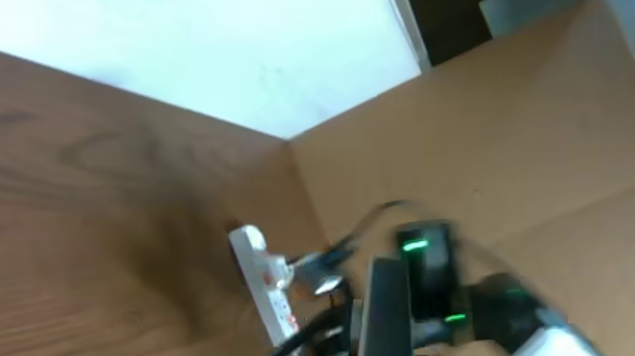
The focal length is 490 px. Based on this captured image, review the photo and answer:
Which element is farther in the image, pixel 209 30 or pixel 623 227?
pixel 623 227

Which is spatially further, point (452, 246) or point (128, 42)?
point (128, 42)

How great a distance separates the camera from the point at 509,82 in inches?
39.48

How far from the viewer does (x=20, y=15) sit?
47.6 centimetres

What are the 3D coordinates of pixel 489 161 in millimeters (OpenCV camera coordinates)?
(373, -36, 1015)

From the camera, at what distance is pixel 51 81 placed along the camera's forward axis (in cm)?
56.0

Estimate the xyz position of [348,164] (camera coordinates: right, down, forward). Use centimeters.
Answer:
(7.4, -3.0, 114.1)

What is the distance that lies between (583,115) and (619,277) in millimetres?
343

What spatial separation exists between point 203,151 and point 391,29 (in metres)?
0.36

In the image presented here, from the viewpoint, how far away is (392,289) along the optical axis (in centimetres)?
9.5

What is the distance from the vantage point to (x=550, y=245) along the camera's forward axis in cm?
96.1

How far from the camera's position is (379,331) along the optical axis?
0.274 ft

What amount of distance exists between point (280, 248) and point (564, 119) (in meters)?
0.63

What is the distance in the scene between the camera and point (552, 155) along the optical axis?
966 mm

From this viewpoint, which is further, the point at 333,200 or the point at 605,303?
the point at 333,200

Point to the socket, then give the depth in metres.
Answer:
[261, 283], 0.719 metres

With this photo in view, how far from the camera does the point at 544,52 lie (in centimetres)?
97.7

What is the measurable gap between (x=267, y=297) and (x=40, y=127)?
14.22 inches
